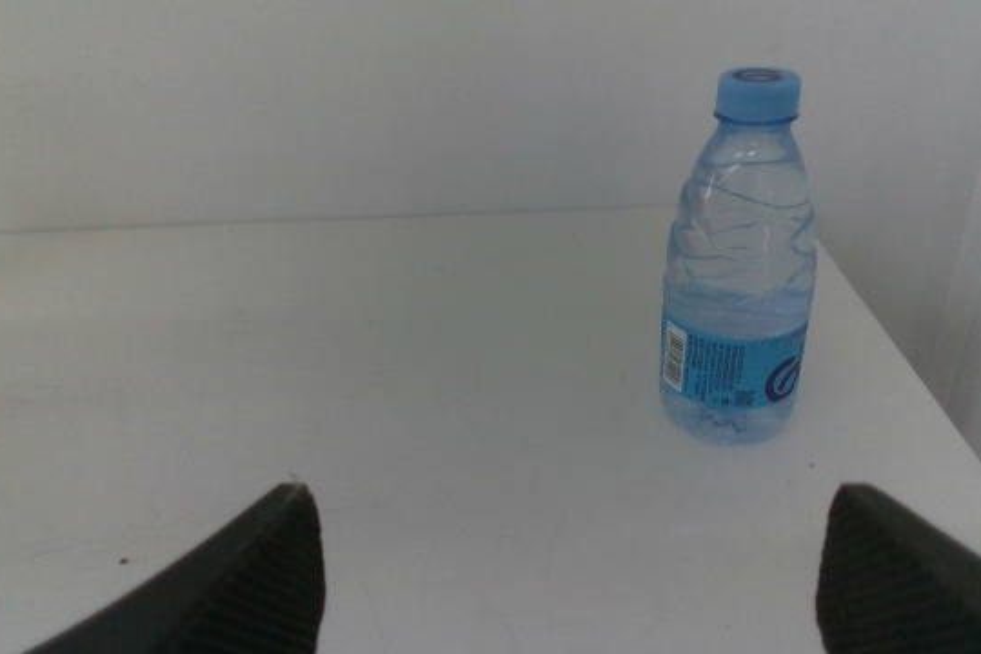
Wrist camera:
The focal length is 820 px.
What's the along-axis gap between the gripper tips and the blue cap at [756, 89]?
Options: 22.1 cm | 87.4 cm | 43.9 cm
22.1 cm
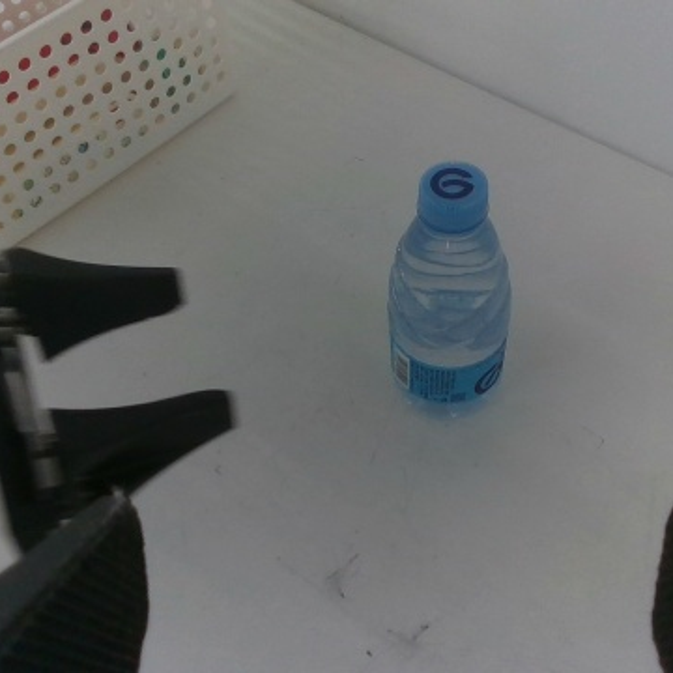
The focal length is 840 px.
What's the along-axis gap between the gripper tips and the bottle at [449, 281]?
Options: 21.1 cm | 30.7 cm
30.7 cm
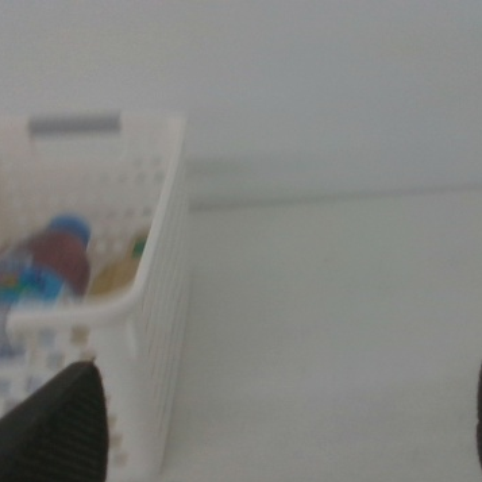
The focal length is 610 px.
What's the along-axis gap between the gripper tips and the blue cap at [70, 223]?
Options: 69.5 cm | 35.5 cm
35.5 cm
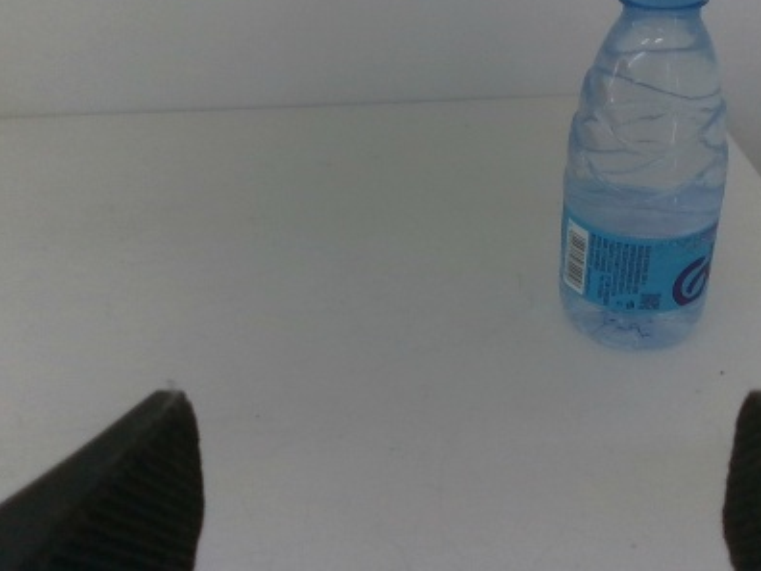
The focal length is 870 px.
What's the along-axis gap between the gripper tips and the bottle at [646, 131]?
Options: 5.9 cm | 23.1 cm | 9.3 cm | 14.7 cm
23.1 cm
